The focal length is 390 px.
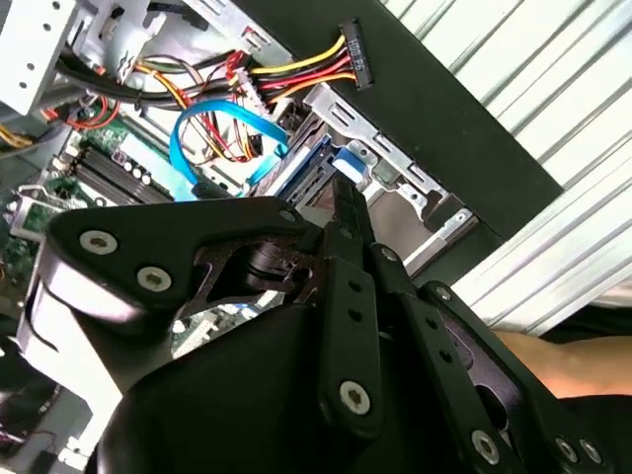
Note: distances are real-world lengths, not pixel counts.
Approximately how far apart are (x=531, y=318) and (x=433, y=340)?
0.421 metres

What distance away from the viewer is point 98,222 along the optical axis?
7.6 cm

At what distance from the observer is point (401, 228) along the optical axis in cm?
28.2

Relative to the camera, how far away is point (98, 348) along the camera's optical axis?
0.068 m

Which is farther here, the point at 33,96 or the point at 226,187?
the point at 226,187

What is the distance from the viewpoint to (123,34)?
258mm

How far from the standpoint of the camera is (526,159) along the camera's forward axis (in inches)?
6.94

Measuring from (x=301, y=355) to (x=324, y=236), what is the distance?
5.0cm

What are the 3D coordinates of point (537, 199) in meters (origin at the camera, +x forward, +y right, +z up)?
(0.185, 0.106, 0.017)

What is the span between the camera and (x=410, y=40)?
0.507 ft

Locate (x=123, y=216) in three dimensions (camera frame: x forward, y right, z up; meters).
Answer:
(0.081, -0.040, 0.004)

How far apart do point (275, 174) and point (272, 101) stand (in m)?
0.072

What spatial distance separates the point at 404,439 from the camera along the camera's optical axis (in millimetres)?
70

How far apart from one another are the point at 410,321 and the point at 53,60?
19.0 centimetres

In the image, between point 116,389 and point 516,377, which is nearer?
point 116,389

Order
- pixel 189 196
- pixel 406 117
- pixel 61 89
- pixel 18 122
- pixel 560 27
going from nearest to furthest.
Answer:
pixel 189 196, pixel 406 117, pixel 61 89, pixel 560 27, pixel 18 122

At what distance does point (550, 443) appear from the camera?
0.264 feet

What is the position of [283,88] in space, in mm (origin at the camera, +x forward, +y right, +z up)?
(165, -13, 62)

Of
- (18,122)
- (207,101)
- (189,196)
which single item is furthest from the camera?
(18,122)

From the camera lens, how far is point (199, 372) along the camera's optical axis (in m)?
0.065

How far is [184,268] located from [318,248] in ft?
0.162

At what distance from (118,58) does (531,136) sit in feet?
1.110

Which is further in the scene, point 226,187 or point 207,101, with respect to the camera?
point 226,187
